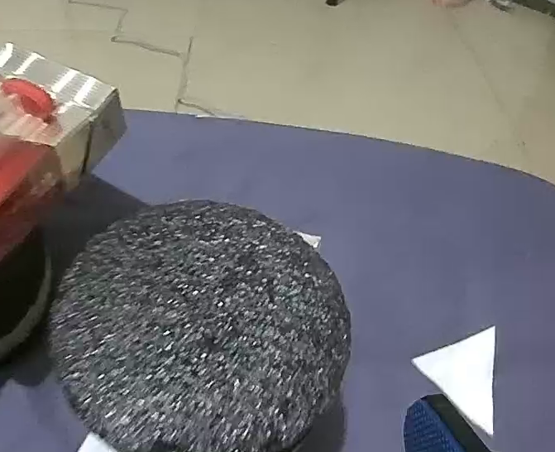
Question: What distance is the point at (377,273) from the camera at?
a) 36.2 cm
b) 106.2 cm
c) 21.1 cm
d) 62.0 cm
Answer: c)

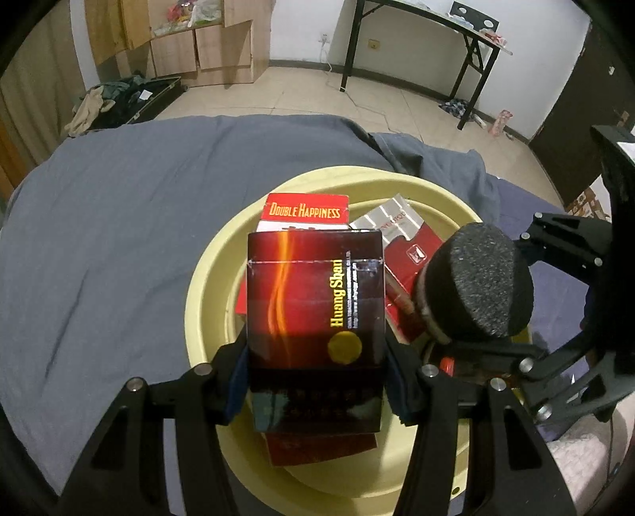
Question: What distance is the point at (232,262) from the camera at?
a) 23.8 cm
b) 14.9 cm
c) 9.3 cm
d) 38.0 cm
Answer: b)

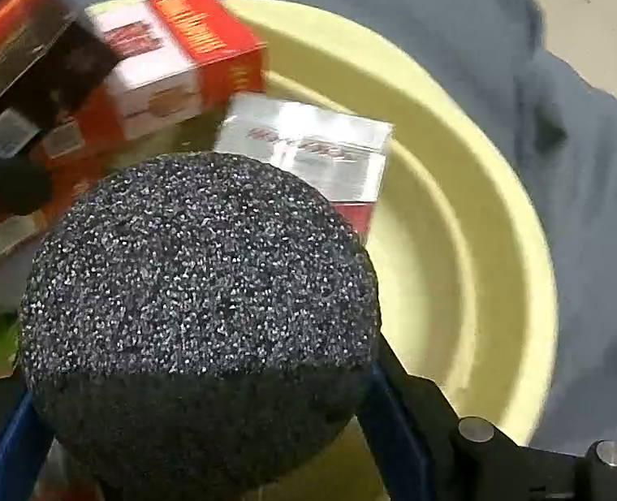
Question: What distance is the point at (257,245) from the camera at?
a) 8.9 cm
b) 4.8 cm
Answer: a)

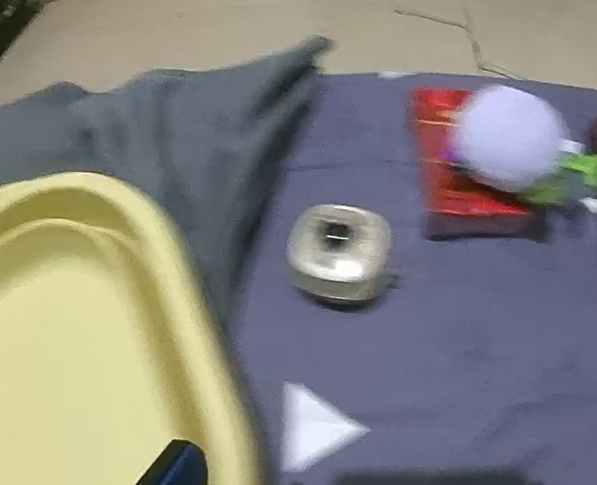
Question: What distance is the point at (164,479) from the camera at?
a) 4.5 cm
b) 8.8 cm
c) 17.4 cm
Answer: b)

